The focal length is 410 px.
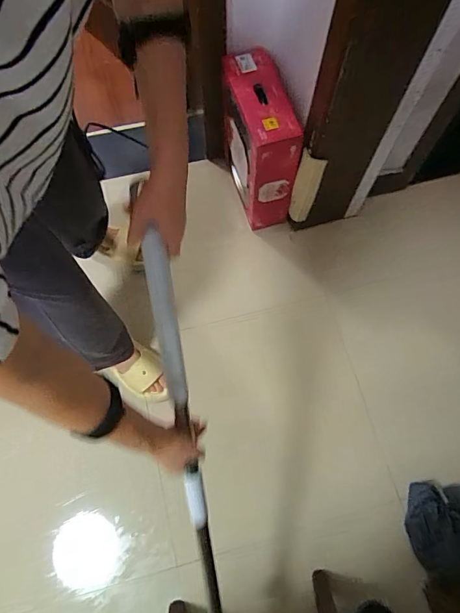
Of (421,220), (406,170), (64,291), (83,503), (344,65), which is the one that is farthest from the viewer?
(421,220)

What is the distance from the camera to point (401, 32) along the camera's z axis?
0.76 m

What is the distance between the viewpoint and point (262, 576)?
3.361 ft

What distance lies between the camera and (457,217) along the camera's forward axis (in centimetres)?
163.8

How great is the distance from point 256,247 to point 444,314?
0.69 meters

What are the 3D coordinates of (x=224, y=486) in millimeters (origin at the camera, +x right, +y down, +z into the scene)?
(-16, 516, 1160)

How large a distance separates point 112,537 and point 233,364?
0.59 meters

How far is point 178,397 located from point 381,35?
750 mm

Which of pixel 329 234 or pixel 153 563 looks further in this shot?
pixel 329 234

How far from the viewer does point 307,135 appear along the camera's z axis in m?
1.00

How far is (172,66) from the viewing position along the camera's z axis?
0.40m

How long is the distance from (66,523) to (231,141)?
1214 mm

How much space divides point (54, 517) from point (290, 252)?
106.4 centimetres

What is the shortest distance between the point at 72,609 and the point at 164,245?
1054 millimetres

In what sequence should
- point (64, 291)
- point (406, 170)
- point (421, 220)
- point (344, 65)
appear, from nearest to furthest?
point (64, 291) < point (344, 65) < point (406, 170) < point (421, 220)

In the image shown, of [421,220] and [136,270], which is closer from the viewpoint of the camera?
[136,270]

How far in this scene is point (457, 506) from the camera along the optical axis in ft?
3.52

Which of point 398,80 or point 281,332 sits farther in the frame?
point 281,332

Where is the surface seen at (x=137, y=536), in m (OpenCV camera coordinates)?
(-0.255, 0.633, 1.117)

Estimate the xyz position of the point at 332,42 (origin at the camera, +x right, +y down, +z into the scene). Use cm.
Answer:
(19.8, -50.9, 78.1)

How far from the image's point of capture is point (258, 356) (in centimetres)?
130.2

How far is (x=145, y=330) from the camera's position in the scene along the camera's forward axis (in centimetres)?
129.4

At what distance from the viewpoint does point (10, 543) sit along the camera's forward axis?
41.73 inches
